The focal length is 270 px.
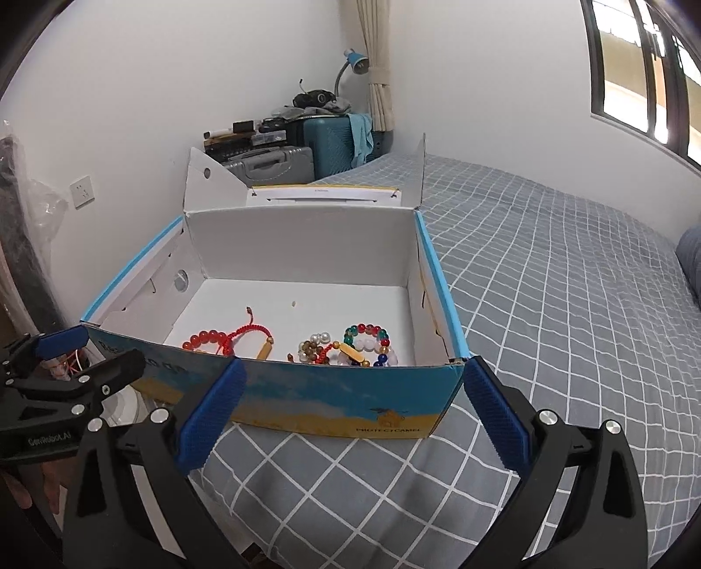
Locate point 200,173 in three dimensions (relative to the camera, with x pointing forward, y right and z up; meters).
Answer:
(0.368, -0.263, 0.187)

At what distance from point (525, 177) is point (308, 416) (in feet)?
4.068

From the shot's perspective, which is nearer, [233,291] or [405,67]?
[233,291]

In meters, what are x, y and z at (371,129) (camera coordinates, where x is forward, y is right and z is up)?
(1.137, 0.067, 0.745)

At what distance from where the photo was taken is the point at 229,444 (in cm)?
19.9

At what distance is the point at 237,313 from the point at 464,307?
311 mm

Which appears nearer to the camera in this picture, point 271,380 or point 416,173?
point 271,380

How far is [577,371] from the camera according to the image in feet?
0.790

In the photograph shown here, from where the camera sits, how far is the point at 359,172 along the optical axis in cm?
104.9

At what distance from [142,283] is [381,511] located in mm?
346

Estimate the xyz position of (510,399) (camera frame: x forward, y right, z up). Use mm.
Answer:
(75, 52, -39)

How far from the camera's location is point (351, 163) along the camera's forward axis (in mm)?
1122

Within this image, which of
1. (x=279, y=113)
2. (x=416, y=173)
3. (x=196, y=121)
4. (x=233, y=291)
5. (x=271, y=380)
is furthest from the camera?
(x=279, y=113)

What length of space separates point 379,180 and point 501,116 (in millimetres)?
654

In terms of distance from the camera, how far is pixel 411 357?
0.288m

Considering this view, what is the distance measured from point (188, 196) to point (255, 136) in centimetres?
69.9

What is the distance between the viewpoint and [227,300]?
0.362m

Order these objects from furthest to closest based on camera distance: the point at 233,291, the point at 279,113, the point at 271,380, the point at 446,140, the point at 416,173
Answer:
the point at 446,140
the point at 279,113
the point at 233,291
the point at 416,173
the point at 271,380

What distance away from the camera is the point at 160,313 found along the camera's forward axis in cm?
28.9

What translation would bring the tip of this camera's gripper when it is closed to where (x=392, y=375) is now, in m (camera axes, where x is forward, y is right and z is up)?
(0.018, 0.019, -0.015)

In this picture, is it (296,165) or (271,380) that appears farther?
(296,165)

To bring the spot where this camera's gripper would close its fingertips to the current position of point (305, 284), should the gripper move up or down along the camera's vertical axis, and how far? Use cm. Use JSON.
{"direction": "up", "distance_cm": 3.8}

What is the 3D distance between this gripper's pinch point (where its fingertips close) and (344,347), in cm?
14.5

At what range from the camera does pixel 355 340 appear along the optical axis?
0.303 meters

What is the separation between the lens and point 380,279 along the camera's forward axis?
15.21 inches

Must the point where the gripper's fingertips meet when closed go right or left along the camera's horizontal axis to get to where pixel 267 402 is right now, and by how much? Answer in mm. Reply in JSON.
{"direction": "left", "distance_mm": 68}

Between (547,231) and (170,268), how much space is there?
2.939 ft
